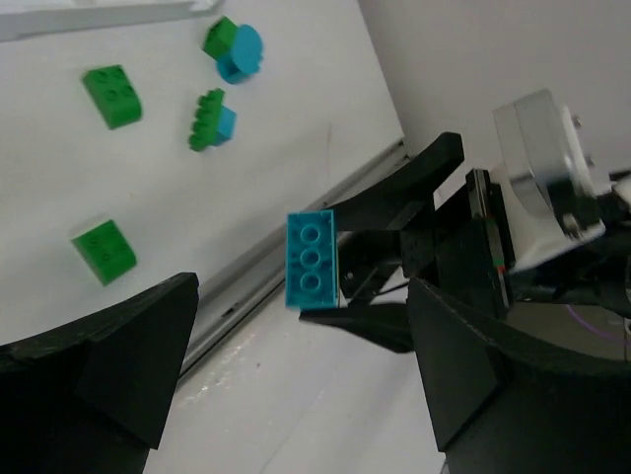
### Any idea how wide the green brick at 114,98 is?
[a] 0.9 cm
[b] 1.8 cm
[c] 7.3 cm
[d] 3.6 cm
d

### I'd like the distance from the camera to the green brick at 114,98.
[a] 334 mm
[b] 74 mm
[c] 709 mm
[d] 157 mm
a

